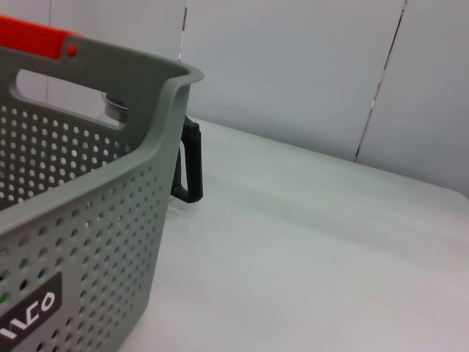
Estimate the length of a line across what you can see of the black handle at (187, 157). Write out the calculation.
Actual size ≈ 9.6 cm
Opposite edges: (187, 117), (187, 202)
Size in the image = 202 - 117 = 85 px
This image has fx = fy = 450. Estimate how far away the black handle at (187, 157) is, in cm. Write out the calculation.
Distance = focal length * actual size / size in the image = 450 * 9.6 / 85 = 50.8 cm
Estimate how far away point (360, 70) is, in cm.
81.2
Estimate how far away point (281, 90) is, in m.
0.86
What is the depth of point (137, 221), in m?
0.27
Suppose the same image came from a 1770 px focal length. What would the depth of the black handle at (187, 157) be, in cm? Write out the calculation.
Distance = focal length * actual size / size in the image = 1770 * 9.6 / 85 = 199.9 cm
